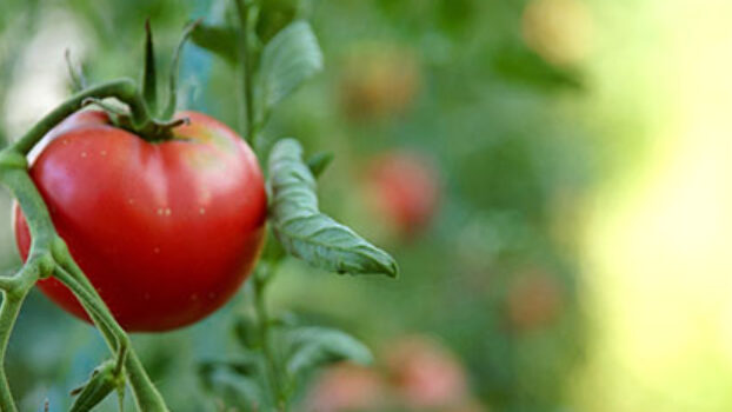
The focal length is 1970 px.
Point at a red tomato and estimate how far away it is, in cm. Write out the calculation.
Pixel: (150, 218)
Edges: (31, 172), (257, 254)
Apparent span = √((257 − 31)² + (254 − 172)²) = 240 px
Real span ≈ 7.5 cm
Distance = focal length × real span / apparent span = 1970 × 7.5 / 240 = 61.6 cm
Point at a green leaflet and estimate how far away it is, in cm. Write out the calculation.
Pixel: (313, 223)
Edges: (270, 153), (393, 277)
Apparent span = √((393 − 270)² + (277 − 153)²) = 175 px
Real span ≈ 5.3 cm
Distance = focal length × real span / apparent span = 1970 × 5.3 / 175 = 59.7 cm
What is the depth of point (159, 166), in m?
0.616
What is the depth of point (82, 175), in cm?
59.8
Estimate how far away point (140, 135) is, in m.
0.626
